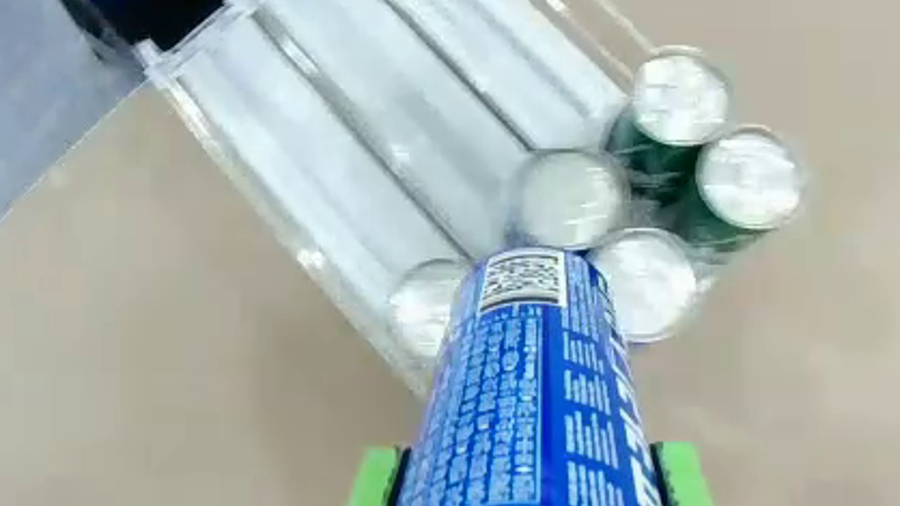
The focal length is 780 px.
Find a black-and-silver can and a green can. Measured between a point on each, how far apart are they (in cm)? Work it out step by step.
Black-and-silver can: at (569, 197), depth ≈ 35.2 cm
Green can: at (675, 110), depth ≈ 36.2 cm
Offset in the image plane ≈ 6.6 cm
Depth offset = 36.2 − 35.2 = 1.0 cm
Straight-line distance = √(offset in the image plane² + depth offset²) = √(6.6² + 1.0²) = 6.7 cm
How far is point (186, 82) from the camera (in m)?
0.510
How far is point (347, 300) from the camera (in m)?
0.482
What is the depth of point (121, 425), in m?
0.463
